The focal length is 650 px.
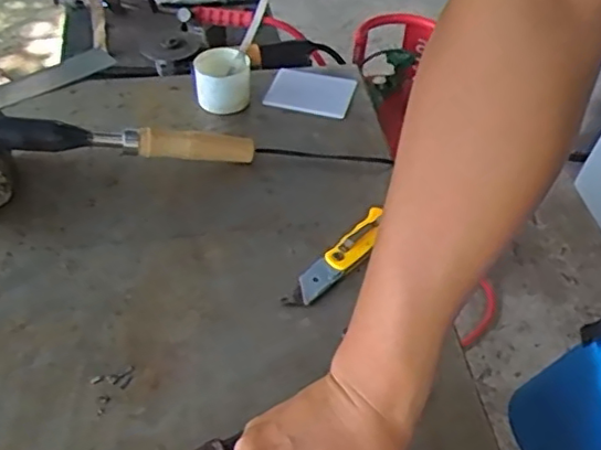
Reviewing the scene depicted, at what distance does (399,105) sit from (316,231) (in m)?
0.72

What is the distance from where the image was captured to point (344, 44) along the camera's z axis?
2395 millimetres

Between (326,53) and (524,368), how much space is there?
33.19 inches

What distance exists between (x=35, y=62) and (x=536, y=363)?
1829 mm

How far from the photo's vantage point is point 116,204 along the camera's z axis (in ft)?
2.17

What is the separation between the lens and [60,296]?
575 millimetres

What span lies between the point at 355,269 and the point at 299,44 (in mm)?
643

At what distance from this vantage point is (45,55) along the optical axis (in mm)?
2243

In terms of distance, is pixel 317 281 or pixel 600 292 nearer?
pixel 317 281

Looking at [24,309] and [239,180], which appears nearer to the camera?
[24,309]

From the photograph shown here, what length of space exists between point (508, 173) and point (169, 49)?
80.6cm

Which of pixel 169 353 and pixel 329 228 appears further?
pixel 329 228

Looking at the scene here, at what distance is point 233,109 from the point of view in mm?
785

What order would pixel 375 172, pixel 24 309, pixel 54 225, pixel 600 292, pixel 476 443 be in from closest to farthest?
pixel 476 443 → pixel 24 309 → pixel 54 225 → pixel 375 172 → pixel 600 292

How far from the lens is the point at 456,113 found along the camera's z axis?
0.33 meters

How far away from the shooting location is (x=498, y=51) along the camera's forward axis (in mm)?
315

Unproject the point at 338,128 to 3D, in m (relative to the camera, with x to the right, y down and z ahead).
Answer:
(0.044, -0.113, 0.766)

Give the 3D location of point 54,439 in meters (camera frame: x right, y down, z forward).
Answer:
(-0.183, 0.160, 0.483)

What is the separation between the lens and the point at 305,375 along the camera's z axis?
20.88 inches

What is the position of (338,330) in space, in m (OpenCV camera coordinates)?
(0.032, 0.090, 0.560)

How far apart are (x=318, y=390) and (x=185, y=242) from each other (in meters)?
0.28

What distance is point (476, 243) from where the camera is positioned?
0.35m

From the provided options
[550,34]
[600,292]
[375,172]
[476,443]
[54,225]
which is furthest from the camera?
[600,292]
